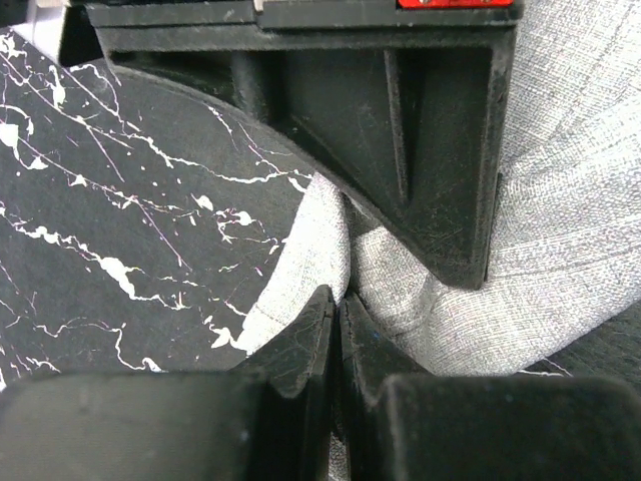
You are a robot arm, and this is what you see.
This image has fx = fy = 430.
<question>How far does the spot at x=110, y=360 lie from the point of view of this shot?
A: 6.4 inches
B: 4.3 inches
C: 9.3 inches</question>
<answer>C</answer>
<question>What's the spatial distance between the spot at x=0, y=168 and the spot at x=496, y=35?
A: 16.5 inches
B: 24.2 inches
C: 11.3 inches</question>
<answer>C</answer>
<question>What is the depth value of the spot at x=0, y=168?
A: 10.3 inches
B: 16.9 inches
C: 27.8 inches</question>
<answer>A</answer>
<question>What depth does the camera see the spot at x=496, y=35 at?
A: 3.0 inches
B: 1.7 inches
C: 5.3 inches
D: 1.0 inches</question>
<answer>A</answer>
<question>Measure how far the spot at x=236, y=241 and the spot at x=305, y=111 are from each other.
A: 0.9 inches
B: 3.6 inches
C: 1.7 inches</question>
<answer>B</answer>
<question>The spot at x=258, y=90 and the spot at x=110, y=360: distance?
A: 7.5 inches
B: 3.8 inches</question>
<answer>A</answer>
<question>Distance from camera to the spot at x=305, y=111: does it exceed 3 inches?
A: No
B: Yes</question>
<answer>B</answer>
<question>How much depth separates the spot at x=258, y=90 from the spot at x=236, y=241?
A: 3.3 inches
B: 5.2 inches</question>
<answer>A</answer>
